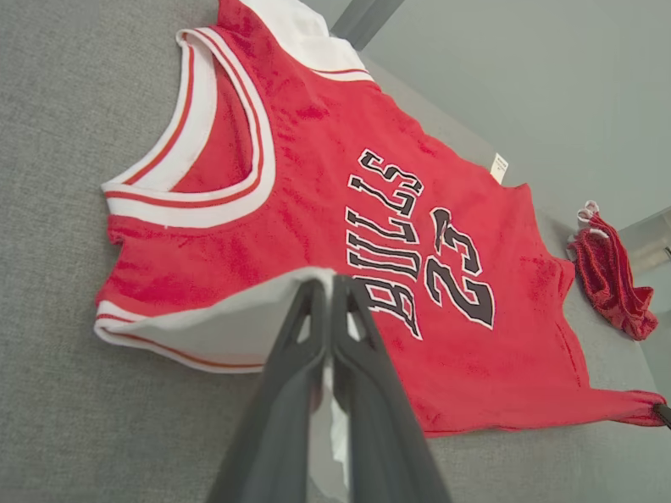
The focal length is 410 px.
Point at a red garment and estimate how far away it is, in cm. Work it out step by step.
Location: (618, 298)
Endpoints: (586, 293), (629, 266)
Size in pixels = sqrt((629 - 586)**2 + (293 - 266)**2) = 51 px
Physical size ~ 6.1 cm
Depth = focal length * physical size / size in pixels = 410 * 6.1 / 51 = 49.0 cm
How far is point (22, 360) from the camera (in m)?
0.160
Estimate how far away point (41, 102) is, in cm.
20.0
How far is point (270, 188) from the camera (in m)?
0.256
